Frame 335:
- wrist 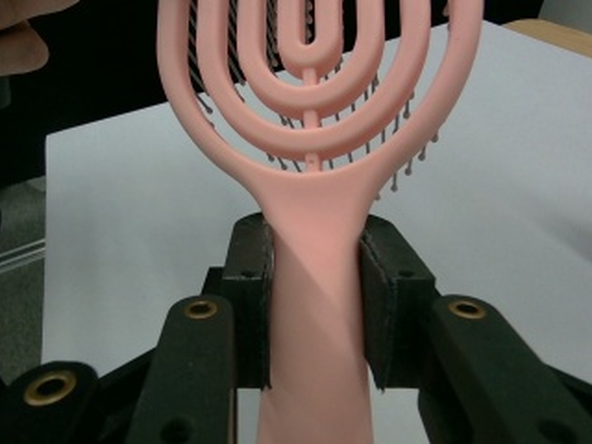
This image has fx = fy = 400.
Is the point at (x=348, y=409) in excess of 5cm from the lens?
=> yes
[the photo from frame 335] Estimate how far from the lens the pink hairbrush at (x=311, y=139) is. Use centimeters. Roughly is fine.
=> 8cm
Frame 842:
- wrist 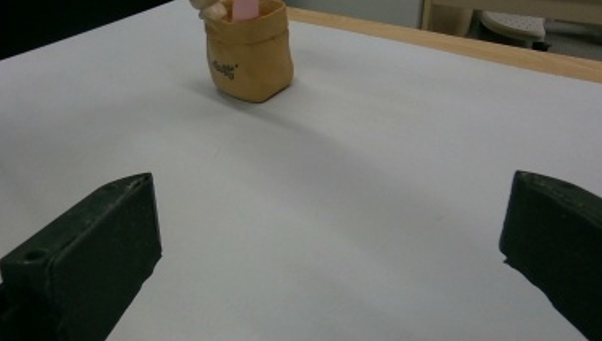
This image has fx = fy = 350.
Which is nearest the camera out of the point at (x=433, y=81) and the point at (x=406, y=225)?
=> the point at (x=406, y=225)
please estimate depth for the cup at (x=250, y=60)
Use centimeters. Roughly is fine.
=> 30cm
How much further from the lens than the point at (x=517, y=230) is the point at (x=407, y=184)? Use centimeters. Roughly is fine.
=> 14cm
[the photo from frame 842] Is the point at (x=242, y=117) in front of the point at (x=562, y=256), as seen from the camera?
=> no
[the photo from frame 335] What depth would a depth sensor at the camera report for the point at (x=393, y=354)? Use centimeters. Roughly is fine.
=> 7cm
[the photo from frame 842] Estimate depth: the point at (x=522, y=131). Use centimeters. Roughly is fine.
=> 27cm
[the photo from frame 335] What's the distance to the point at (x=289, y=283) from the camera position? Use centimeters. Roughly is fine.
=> 8cm
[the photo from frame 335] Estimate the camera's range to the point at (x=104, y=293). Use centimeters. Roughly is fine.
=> 24cm
